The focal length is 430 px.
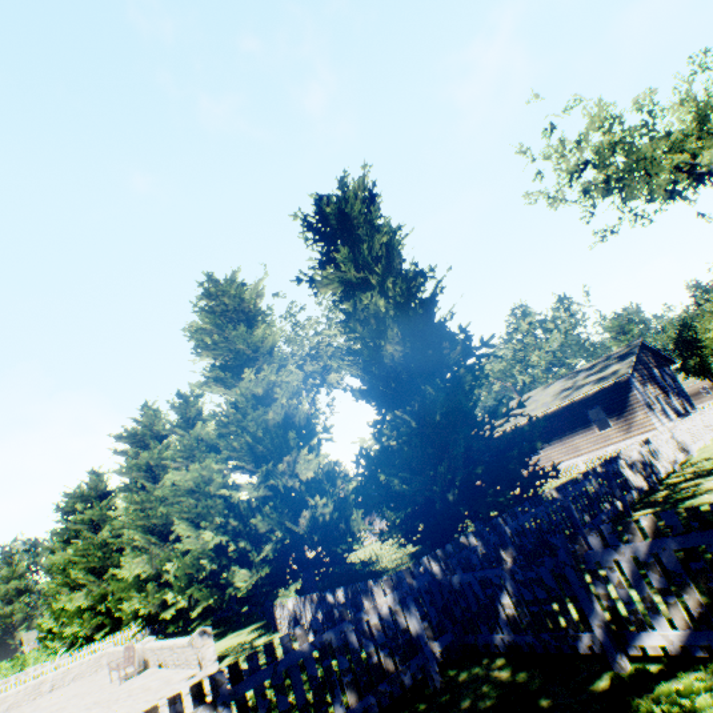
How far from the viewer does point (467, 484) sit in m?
10.2

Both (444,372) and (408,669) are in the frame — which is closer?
(408,669)

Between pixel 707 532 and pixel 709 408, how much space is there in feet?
74.4

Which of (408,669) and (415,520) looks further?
(415,520)

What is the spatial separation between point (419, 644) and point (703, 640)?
3244 millimetres

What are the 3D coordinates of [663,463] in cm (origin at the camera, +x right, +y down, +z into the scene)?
(1018, 354, 1404)

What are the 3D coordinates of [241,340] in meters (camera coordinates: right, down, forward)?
(-4.31, -0.60, 16.11)

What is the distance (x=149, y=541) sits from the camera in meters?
21.6

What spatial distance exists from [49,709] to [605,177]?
37.3 metres

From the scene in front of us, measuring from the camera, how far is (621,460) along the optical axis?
12152mm

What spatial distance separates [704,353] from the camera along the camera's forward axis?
106 feet

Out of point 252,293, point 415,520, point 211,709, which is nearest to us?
point 211,709

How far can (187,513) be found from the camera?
18.1 m

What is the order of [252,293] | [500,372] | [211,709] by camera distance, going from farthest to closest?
[500,372]
[252,293]
[211,709]

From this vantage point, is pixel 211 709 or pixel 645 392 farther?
pixel 645 392

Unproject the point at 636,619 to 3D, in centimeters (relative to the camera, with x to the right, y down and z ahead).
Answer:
(283, 265, 427)

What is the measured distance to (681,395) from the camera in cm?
3031

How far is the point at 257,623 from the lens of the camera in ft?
57.3

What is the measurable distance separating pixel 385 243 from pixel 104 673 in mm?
23326

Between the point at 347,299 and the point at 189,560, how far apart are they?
12.5m

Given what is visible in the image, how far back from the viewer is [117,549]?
29973mm

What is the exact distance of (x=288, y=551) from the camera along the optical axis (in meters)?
13.6

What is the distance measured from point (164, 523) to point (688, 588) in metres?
23.1
